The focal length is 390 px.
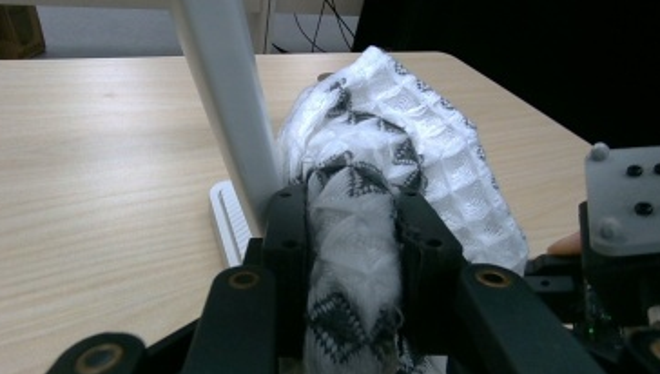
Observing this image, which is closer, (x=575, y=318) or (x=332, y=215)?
(x=332, y=215)

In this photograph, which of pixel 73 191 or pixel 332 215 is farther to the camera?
pixel 73 191

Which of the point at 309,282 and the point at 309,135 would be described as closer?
the point at 309,282

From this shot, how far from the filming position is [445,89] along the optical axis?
0.53m

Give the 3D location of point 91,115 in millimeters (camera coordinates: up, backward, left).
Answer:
(64, -337, 212)

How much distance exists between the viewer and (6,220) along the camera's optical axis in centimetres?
23.5

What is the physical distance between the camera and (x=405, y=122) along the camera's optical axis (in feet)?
0.39

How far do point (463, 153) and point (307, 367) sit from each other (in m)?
0.07

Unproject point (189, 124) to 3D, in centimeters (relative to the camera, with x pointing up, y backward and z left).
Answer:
(5.8, -35.5, 12.9)

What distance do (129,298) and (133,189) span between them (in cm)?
9.4

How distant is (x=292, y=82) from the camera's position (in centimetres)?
46.1

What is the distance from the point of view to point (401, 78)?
0.12 meters

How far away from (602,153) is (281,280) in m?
0.13

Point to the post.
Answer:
(222, 80)

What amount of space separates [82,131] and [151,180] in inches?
3.46

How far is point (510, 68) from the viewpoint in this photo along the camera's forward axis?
1.22m

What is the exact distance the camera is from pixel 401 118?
0.388 feet

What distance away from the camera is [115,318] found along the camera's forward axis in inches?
8.01
